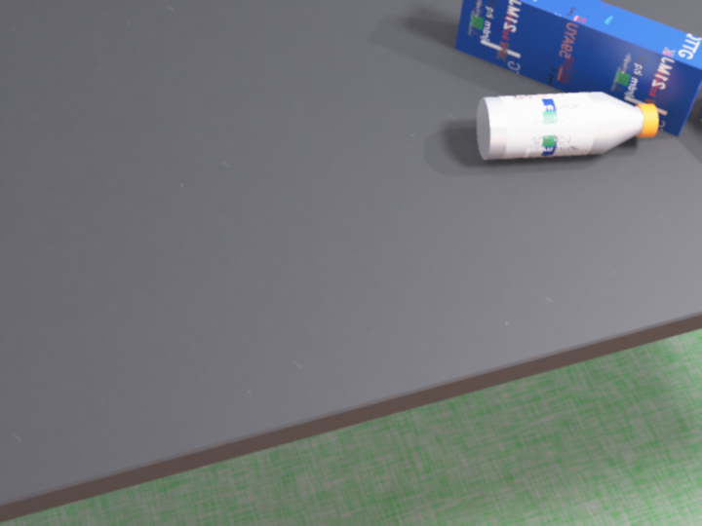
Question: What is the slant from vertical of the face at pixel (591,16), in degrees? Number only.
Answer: 90

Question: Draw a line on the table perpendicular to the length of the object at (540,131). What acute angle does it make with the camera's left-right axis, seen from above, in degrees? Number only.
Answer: 80

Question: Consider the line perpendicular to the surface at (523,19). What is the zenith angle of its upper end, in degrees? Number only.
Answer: 90

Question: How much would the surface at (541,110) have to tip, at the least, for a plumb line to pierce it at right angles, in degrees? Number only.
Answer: 13

